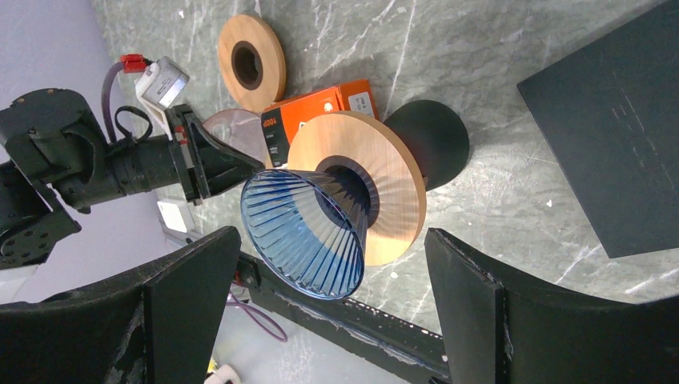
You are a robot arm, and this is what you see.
Query: What forward distance along the gripper's pointing direction separates the fingertips from the orange coffee filter box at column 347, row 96 (m)? Digits only.
Result: 0.214
Query: teleop check: sideways distance from claw to the orange coffee filter box (m)? Digits only. Count right as positive.
Result: +0.007
